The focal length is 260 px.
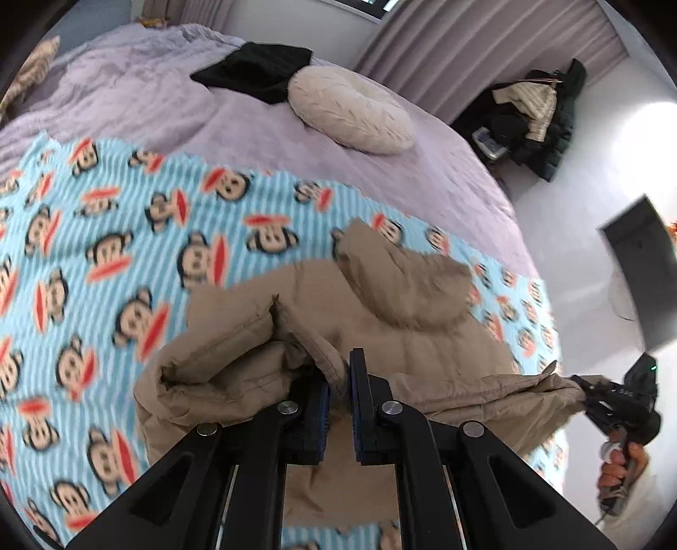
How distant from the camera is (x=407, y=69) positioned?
1.111m

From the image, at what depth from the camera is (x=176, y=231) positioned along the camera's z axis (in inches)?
11.53

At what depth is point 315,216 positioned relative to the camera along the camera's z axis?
0.399 m

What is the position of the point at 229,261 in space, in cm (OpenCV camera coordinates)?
(-14.4, -3.6, 31.8)

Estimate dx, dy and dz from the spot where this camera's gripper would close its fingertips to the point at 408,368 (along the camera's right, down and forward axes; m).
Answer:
(0.087, 0.065, 0.183)

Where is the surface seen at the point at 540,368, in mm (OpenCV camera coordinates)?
(530, 209, 521)

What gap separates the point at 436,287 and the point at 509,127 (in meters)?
1.536

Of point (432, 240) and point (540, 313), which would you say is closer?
point (432, 240)

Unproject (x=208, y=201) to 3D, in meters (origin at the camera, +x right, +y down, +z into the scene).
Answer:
(-0.189, -0.126, 0.326)

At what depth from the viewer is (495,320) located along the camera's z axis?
0.520m

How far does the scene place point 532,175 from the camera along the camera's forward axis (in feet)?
4.512

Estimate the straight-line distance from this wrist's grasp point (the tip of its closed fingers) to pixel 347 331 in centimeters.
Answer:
17.6

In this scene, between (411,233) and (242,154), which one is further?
(411,233)

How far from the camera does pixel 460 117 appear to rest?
4.579 ft

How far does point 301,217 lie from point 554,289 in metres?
1.602

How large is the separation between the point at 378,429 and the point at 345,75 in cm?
79.2

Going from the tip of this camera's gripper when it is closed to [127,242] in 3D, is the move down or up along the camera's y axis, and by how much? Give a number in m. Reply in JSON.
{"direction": "up", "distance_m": 0.097}

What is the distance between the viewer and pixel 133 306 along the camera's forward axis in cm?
23.6

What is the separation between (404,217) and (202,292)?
413 mm

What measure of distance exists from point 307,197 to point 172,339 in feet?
0.954

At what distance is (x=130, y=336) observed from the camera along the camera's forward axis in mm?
221

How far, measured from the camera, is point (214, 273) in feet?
0.997

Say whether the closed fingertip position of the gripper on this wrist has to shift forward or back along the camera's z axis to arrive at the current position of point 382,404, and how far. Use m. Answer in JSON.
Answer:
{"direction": "back", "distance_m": 0.053}

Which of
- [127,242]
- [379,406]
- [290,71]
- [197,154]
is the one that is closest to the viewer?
[379,406]

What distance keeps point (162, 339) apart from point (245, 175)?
26.7 cm

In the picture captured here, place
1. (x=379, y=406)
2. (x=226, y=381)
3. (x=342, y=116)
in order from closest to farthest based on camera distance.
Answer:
(x=379, y=406), (x=226, y=381), (x=342, y=116)

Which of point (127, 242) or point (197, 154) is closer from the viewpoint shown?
point (127, 242)
